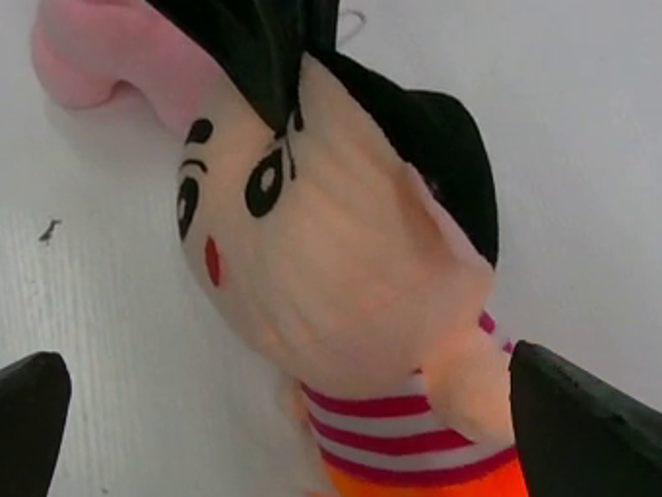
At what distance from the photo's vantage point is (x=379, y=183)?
0.193 metres

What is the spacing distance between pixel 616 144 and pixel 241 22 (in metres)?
0.218

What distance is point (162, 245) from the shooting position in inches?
13.02

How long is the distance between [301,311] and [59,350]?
15.2 cm

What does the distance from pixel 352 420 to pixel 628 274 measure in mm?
160

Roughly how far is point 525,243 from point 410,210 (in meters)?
0.155

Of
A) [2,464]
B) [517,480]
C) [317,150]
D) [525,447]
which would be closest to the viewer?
[2,464]

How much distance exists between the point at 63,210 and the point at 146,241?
4.1 cm

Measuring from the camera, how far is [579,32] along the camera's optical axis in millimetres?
374

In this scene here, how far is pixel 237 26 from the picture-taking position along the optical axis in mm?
198

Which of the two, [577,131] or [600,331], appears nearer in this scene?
[600,331]

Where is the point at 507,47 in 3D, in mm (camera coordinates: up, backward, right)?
(96, -370, 84)

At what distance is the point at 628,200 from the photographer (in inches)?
13.46

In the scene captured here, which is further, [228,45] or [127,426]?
[127,426]

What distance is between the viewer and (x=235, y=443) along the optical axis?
301 millimetres

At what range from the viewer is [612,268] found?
33.0 centimetres

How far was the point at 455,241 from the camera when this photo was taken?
19.7 centimetres

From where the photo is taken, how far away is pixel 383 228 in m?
0.195

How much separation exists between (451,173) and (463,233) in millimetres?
16

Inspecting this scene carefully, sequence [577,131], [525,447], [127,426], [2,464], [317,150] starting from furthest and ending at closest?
[577,131] > [127,426] > [317,150] > [525,447] > [2,464]

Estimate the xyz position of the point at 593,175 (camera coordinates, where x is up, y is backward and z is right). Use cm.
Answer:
(3.2, -34.6, 11.7)

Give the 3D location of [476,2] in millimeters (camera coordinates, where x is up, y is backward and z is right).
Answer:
(120, -379, 71)

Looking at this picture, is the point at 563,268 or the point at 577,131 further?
the point at 577,131
